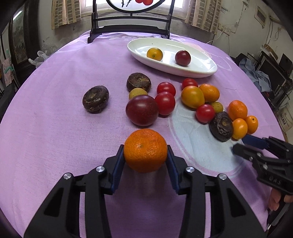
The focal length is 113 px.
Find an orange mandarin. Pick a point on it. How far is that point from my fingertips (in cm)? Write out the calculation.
Where the fingertips would meet: pixel (144, 150), depth ≈ 13.1 cm
Orange mandarin: pixel (145, 150), depth ≈ 9.6 cm
Forward = object depth - fingertip depth = 9.6 - 13.1 = -3.5 cm
Right of the fingertips ≈ 0.1 cm
Down from the fingertips ≈ -0.9 cm
Straight-line distance = sqrt(forward^2 + right^2 + down^2) = sqrt((-3.5)^2 + 0.1^2 + (-0.9)^2) = 3.6 cm
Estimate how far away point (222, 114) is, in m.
0.147
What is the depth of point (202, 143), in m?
0.141
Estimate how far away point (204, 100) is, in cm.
16.3
